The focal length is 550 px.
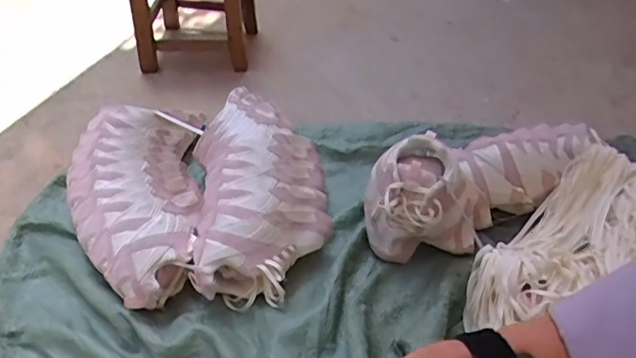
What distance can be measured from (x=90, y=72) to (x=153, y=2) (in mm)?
271

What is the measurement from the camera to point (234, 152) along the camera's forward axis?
1012 mm

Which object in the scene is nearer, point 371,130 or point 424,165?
point 424,165

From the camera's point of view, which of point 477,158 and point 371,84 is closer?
point 477,158

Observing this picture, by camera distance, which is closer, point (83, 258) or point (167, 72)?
point (83, 258)

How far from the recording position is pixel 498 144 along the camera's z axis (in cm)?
105.8

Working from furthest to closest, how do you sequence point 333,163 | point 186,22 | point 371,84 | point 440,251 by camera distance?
point 186,22
point 371,84
point 333,163
point 440,251

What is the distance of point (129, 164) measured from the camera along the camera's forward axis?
100.2 cm

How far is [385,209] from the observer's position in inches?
36.22

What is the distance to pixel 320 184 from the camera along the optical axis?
1.06m

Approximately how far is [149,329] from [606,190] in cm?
80.8

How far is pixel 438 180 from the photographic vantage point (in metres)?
0.91

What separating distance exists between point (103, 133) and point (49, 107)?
1.501 feet

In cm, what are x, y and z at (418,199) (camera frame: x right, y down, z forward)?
(16.4, 3.3, 89.7)

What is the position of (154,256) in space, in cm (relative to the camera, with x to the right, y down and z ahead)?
(-24.9, 11.9, 83.8)

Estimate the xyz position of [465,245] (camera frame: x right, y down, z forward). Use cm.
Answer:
(26.5, 12.0, 98.9)

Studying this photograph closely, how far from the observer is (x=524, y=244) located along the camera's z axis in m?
0.99

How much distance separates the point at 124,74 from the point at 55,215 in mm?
617

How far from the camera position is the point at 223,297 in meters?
0.94

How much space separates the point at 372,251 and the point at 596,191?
0.42 metres

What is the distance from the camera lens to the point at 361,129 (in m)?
1.24

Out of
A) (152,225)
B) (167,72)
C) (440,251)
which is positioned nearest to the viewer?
(152,225)

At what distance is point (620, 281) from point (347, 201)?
34.51 inches
